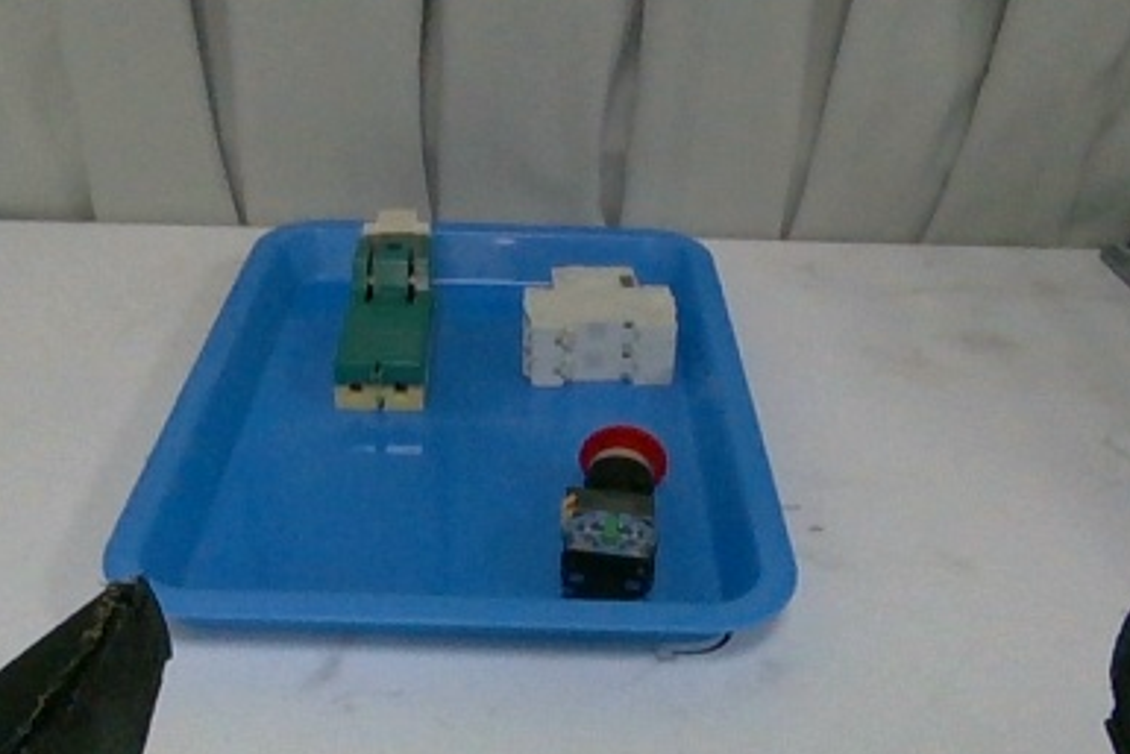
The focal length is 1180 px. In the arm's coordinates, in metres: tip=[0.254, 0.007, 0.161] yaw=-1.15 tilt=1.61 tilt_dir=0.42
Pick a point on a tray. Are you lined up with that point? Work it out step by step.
Tray: pixel (309, 506)
Going straight down, the gripper lands: below the picture
Offset right in the picture ≈ -0.092 m
Offset up in the picture ≈ 0.346 m
Picture right, in the arm's axes = (cos(yaw), sin(yaw)) = (cos(-1.15), sin(-1.15)) = (0.408, -0.913)
Picture up, in the arm's axes = (-sin(yaw), cos(yaw)) = (0.913, 0.408)
Move = offset right × picture right + offset up × picture up = -0.092 × (0.408, -0.913) + 0.346 × (0.913, 0.408) = (0.278, 0.225) m
Target = tip + move = (0.254, 0.007) + (0.278, 0.225) = (0.532, 0.232) m
Length of the move = √(0.278² + 0.225²) = 0.358 m
Lined up (within 0.02 m)? 0.358 ≥ 0.02, so no
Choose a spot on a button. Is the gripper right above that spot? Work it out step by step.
Button: pixel (611, 506)
Going straight down, the gripper lands: below the picture
Offset right in the picture ≈ 0.036 m
Offset up in the picture ≈ 0.305 m
Picture right, in the arm's axes = (cos(yaw), sin(yaw)) = (cos(-1.15), sin(-1.15)) = (0.408, -0.913)
Picture up, in the arm's axes = (-sin(yaw), cos(yaw)) = (0.913, 0.408)
Move = offset right × picture right + offset up × picture up = 0.036 × (0.408, -0.913) + 0.305 × (0.913, 0.408) = (0.293, 0.092) m
Target = tip + move = (0.254, 0.007) + (0.293, 0.092) = (0.547, 0.099) m
Length of the move = √(0.293² + 0.092²) = 0.307 m
Lined up (within 0.02 m)? 0.307 ≥ 0.02, so no
